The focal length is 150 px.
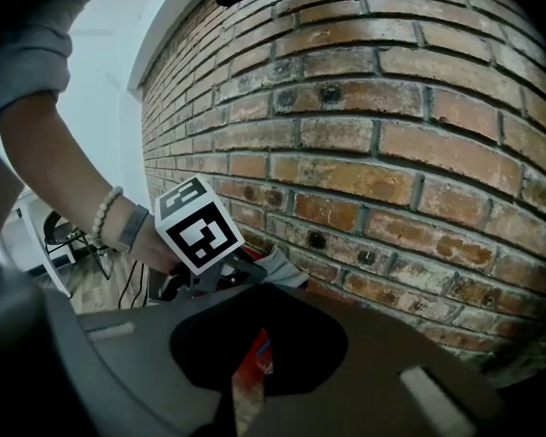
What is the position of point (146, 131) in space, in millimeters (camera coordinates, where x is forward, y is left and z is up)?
(766, 943, 649)

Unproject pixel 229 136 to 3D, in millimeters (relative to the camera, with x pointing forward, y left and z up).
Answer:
(306, 102, 193)

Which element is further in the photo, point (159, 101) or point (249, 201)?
point (159, 101)

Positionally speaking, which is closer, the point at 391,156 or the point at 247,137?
the point at 391,156

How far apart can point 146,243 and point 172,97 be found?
0.687m

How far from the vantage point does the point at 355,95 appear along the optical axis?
0.151 m

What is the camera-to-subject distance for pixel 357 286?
0.235 meters

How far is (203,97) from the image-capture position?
12.65 inches

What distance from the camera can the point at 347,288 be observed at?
0.811 feet

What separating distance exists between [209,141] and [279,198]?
0.870 ft

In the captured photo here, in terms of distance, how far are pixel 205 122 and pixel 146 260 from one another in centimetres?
38.9

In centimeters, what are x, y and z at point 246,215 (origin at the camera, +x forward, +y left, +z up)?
(34.9, 6.4, 0.7)

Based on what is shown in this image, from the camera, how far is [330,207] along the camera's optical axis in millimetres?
227

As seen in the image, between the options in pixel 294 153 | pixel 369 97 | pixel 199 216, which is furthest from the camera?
pixel 294 153

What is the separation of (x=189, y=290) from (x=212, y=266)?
5.6cm

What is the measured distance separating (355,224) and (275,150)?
0.186 metres

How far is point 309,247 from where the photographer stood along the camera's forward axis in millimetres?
273

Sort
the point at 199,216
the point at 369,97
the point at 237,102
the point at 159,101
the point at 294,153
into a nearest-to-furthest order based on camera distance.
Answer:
the point at 199,216 < the point at 369,97 < the point at 294,153 < the point at 237,102 < the point at 159,101

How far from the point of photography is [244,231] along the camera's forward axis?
1.217 ft

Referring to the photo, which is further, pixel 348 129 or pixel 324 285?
pixel 324 285

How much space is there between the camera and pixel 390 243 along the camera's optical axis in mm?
186

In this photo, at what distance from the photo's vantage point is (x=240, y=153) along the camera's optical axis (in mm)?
302

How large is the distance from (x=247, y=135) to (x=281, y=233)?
219 mm
